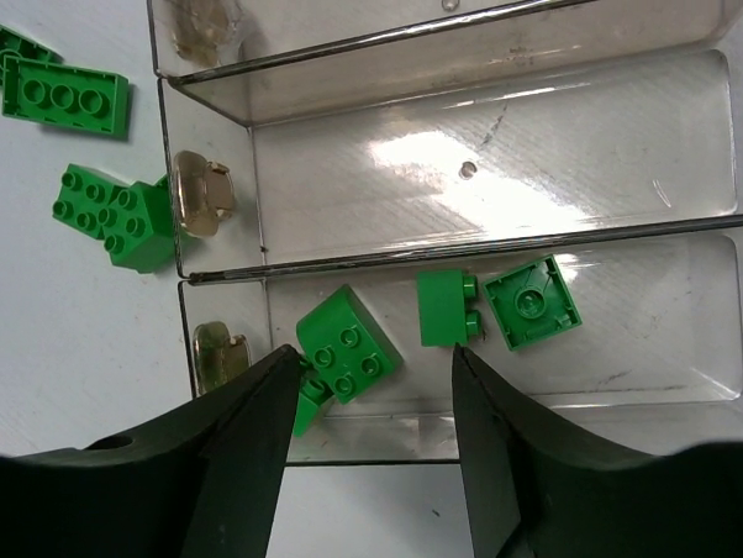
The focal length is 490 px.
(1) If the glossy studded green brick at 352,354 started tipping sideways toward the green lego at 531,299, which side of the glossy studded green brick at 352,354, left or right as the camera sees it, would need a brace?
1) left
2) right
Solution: 2
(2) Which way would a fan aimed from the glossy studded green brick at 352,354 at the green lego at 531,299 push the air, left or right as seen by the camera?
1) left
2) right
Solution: 2
